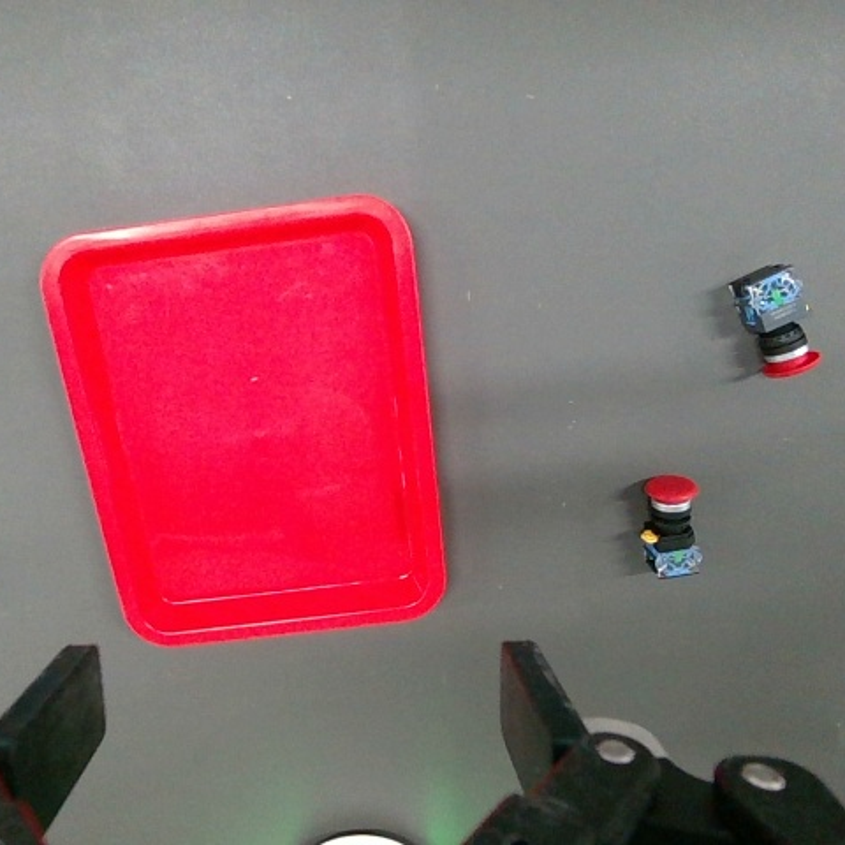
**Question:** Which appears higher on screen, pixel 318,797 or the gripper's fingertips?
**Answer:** the gripper's fingertips

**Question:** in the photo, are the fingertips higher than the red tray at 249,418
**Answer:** no

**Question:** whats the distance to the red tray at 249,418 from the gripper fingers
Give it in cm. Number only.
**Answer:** 38.4

